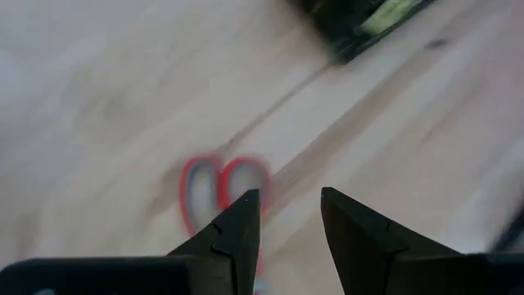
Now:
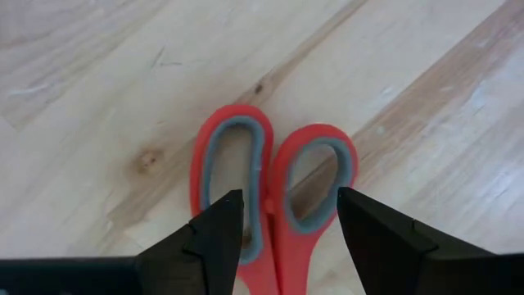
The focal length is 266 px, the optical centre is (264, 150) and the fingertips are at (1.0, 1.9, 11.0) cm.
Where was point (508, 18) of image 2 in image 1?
[359, 113]
